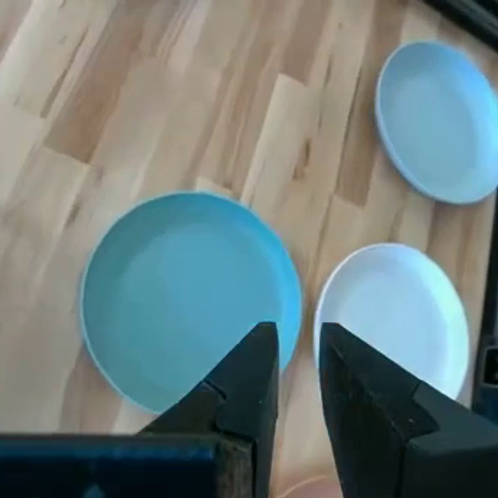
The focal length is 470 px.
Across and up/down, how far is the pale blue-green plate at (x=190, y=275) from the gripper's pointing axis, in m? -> left: 0.073 m, then down: 0.092 m
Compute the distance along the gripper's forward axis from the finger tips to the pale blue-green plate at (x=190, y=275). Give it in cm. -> 27.8 cm
